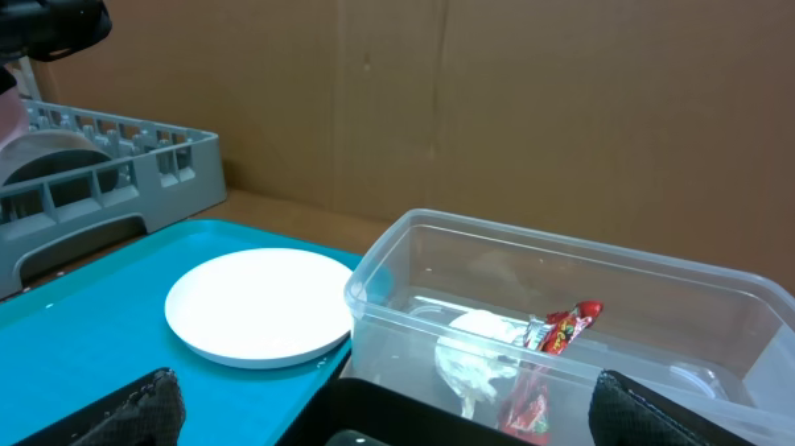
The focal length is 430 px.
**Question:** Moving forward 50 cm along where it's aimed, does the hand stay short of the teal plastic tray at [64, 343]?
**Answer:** no

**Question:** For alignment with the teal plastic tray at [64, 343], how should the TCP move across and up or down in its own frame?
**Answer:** left by 27.5 cm / down by 16.3 cm

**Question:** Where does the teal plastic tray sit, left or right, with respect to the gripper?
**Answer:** left

